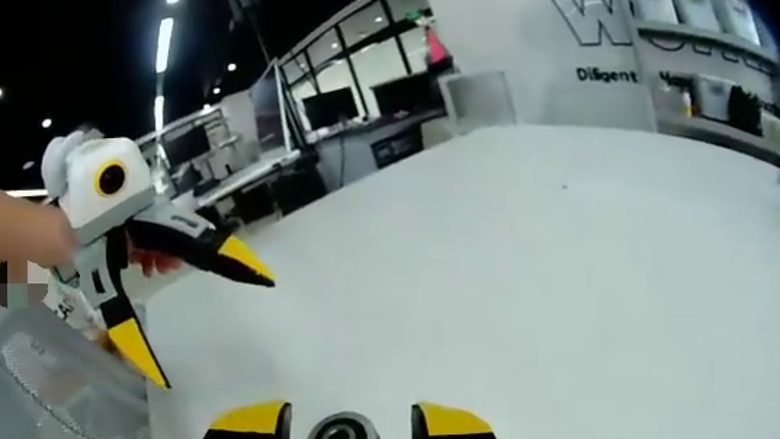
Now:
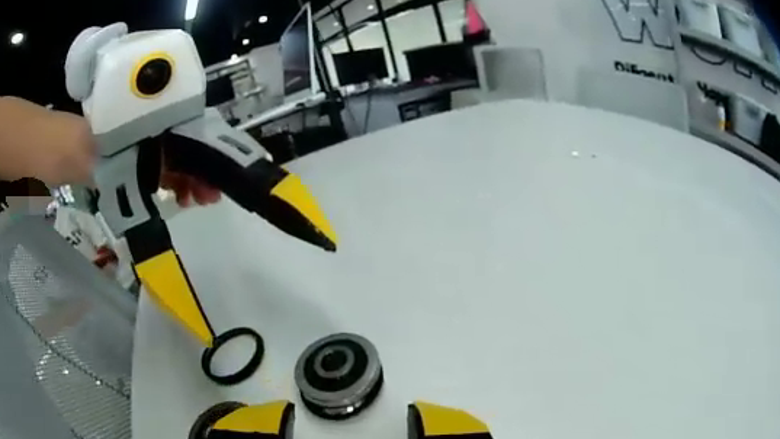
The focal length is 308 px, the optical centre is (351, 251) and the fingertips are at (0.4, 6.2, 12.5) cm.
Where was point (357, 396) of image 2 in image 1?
out of view
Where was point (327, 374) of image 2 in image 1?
out of view
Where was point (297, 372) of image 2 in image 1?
out of view
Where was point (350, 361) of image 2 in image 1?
[352, 438]
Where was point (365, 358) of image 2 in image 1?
[364, 434]
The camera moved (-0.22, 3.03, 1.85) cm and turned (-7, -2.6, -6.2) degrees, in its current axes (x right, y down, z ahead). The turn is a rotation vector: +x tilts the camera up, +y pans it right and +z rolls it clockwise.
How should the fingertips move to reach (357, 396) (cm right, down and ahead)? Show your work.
Match in image 1: out of view, so can't triangulate
Depth by eye: about 12.7 cm
Right of the camera: about 0.3 cm
Down from the camera: about 6.5 cm
From the fingertips = (right, down, depth) - fingertips = (0.3, 6.5, 12.7) - (0.4, 6.2, 12.5) = (-0.1, 0.3, 0.2) cm
Between the fingers? yes
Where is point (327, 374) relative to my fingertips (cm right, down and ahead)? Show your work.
Match in image 1: out of view, so can't triangulate
Depth by eye: about 13.4 cm
Right of the camera: about -1.1 cm
Down from the camera: about 5.7 cm
From the fingertips = (right, down, depth) - fingertips = (-1.1, 5.7, 13.4) - (0.4, 6.2, 12.5) = (-1.5, -0.5, 0.9) cm
Between the fingers? maybe
